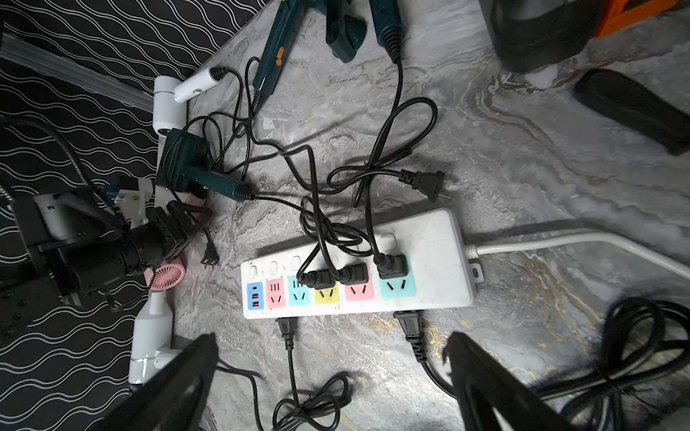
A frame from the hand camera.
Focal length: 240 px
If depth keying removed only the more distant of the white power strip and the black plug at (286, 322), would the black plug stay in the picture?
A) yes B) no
B
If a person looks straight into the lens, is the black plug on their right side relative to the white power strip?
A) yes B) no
A
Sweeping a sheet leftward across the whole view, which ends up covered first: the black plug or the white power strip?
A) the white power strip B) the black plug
A
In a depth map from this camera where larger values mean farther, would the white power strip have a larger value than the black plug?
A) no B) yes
A
